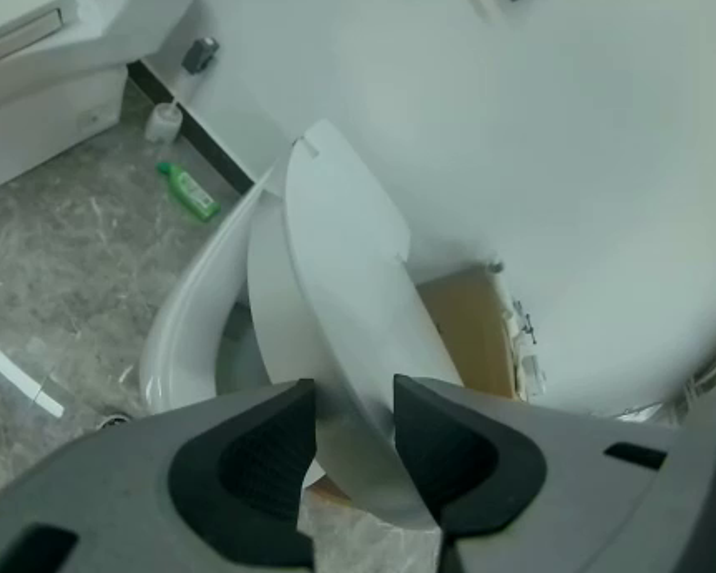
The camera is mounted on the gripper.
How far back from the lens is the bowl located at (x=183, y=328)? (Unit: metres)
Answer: 0.214
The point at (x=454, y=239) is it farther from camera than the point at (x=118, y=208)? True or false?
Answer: true
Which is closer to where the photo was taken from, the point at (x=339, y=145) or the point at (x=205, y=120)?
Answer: point at (x=339, y=145)
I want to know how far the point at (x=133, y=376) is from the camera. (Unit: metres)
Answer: 0.472
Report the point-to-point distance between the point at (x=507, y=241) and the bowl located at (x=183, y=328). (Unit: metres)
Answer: 0.933
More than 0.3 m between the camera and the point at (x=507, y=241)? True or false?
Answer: true
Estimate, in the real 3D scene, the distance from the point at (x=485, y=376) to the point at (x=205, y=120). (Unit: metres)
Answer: 1.170
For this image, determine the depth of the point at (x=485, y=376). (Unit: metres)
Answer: 0.657
